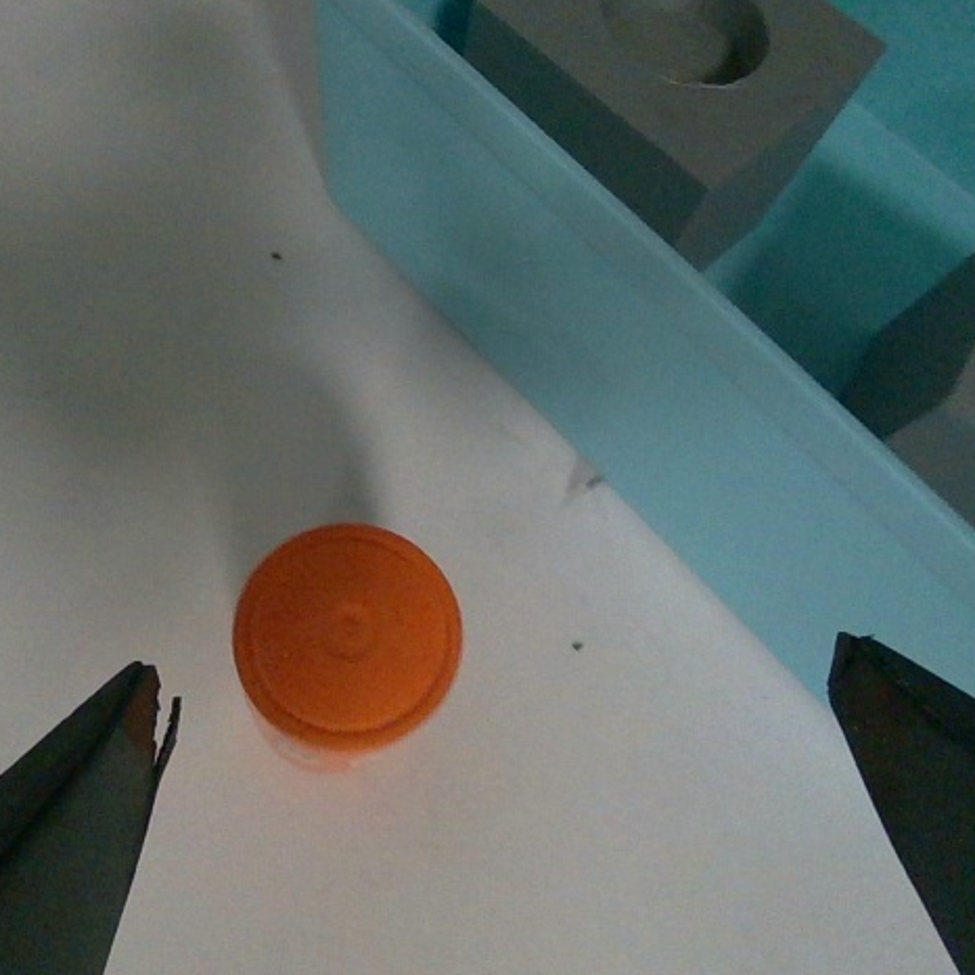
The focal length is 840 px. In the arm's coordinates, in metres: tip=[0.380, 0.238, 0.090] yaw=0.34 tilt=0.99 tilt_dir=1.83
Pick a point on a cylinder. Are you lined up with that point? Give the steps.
Cylinder: at (348, 641)
Spot straight below the gripper: (392, 751)
Offset right in the picture: about -0.010 m
Offset up in the picture: about 0.020 m
Picture right, in the arm's axes = (cos(yaw), sin(yaw)) = (cos(0.34), sin(0.34)) = (0.943, 0.333)
Picture up, in the arm's axes = (-sin(yaw), cos(yaw)) = (-0.333, 0.943)
Move = offset right * picture right + offset up * picture up = -0.010 * (0.943, 0.333) + 0.020 * (-0.333, 0.943) = (-0.016, 0.016) m
Goal = tip + move = (0.380, 0.238) + (-0.016, 0.016) = (0.364, 0.254) m
Distance to move = sqrt((-0.016)^2 + 0.016^2) = 0.023 m
Lined up (within 0.02 m)? 0.023 >= 0.02, so no
